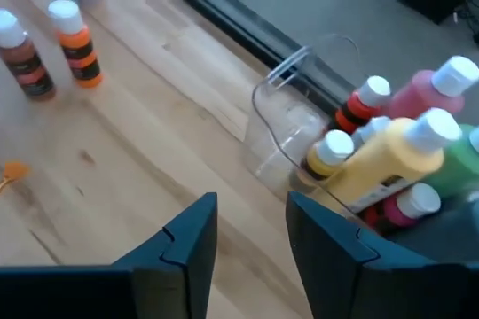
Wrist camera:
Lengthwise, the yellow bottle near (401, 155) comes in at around 121 mm.
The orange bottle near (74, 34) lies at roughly 297 mm from the camera.
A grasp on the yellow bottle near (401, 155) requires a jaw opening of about 48 mm.
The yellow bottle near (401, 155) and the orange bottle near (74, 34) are 329 mm apart.
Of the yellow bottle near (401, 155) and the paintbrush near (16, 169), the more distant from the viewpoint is the paintbrush.
